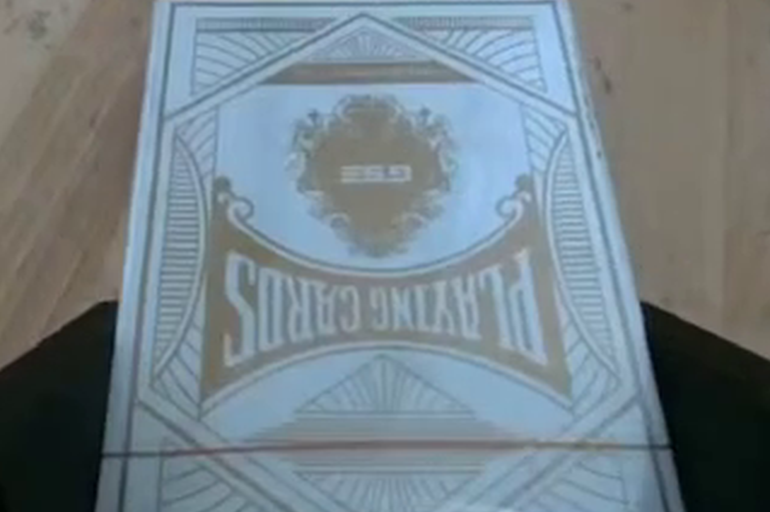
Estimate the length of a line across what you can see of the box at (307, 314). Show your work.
Physical size: about 6.3 cm
Edge pixels: (122, 316), (639, 313)
Size in pixels = sqrt((639 - 122)^2 + (316 - 313)^2) = 517 px
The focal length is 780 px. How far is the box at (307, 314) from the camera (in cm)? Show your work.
Distance from the camera = focal length * physical size / size in pixels = 780 * 6.3 / 517 = 9.5 cm
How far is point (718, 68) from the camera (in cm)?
13.4
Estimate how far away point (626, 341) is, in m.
0.095
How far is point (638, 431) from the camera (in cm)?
8.9
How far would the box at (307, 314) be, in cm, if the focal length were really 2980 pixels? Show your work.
Distance from the camera = focal length * physical size / size in pixels = 2980 * 6.3 / 517 = 36.3 cm
